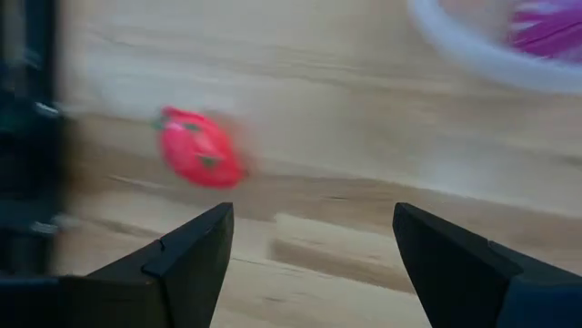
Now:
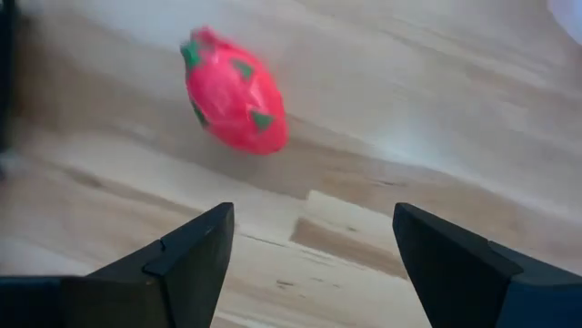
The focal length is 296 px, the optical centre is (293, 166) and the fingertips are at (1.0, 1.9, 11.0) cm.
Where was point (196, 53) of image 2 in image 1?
[162, 123]
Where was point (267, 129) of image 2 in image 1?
[216, 168]
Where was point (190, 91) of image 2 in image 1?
[161, 150]
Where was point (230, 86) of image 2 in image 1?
[185, 141]
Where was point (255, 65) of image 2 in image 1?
[206, 124]
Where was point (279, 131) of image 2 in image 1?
[230, 168]
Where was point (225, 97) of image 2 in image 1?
[183, 150]
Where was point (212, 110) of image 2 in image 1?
[176, 160]
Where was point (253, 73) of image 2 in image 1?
[202, 129]
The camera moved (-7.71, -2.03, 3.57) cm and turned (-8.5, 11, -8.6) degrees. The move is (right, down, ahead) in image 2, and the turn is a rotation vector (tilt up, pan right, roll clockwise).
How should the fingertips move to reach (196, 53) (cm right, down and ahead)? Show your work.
In image 1: (162, 123)
Lens distortion: small
Without the rotation = (162, 123) rotated by (8.5, -11, 8.6) degrees = (93, 42)
Shift in x = 93 - 196 = -103 px
Pixels from centre = 93 - 293 = -200 px
Depth = (focal length * move right - pixels from centre * move ahead) / shift = (296 * (-7.71) - (-200) * 3.57) / (-103) = (-2282.16 - (-714)) / (-103) = -1568.16 / (-103) = 15.2 cm
Right of the camera = (x - centre x) * depth / focal length = (196 - 293) * 15.2 / 296 = -5.0 cm
Down from the camera = (y - centre y) * depth / focal length = (53 - 166) * 15.2 / 296 = -5.8 cm
Offset = (right, down, depth) - fingertips = (-5.0, -5.8, 15.2) - (1.0, 1.9, 11.0) = (-6.0, -7.7, 4.2) cm
Is that point where the fingertips would close? no
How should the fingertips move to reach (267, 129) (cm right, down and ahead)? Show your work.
In image 1: (216, 168)
Lens distortion: small
Without the rotation = (216, 168) rotated by (8.5, -11, 8.6) degrees = (154, 105)
Shift in x = 154 - 267 = -113 px
Pixels from centre = 154 - 293 = -139 px
Depth = (focal length * move right - pixels from centre * move ahead) / shift = (296 * (-7.71) - (-139) * 3.57) / (-113) = (-2282.16 - (-496.23)) / (-113) = -1785.93 / (-113) = 15.8 cm
Right of the camera = (x - centre x) * depth / focal length = (267 - 293) * 15.8 / 296 = -1.4 cm
Down from the camera = (y - centre y) * depth / focal length = (129 - 166) * 15.8 / 296 = -2.0 cm
Offset = (right, down, depth) - fingertips = (-1.4, -2.0, 15.8) - (1.0, 1.9, 11.0) = (-2.4, -3.9, 4.8) cm
Is that point where the fingertips would close? no
